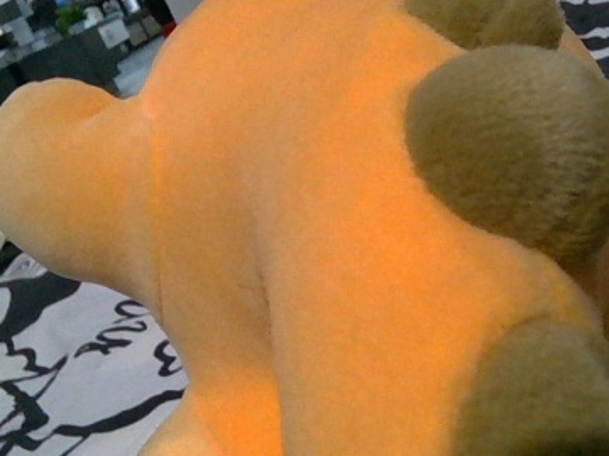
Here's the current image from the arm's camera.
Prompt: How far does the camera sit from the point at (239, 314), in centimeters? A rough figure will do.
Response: Depth: 11 centimeters.

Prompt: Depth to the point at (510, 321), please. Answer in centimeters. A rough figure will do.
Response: I'd say 5 centimeters.

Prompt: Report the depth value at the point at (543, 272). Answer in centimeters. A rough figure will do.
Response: I'd estimate 5 centimeters.

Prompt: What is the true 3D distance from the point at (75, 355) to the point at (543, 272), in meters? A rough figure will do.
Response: Close to 0.53 meters.

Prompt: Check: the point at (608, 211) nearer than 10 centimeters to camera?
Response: yes

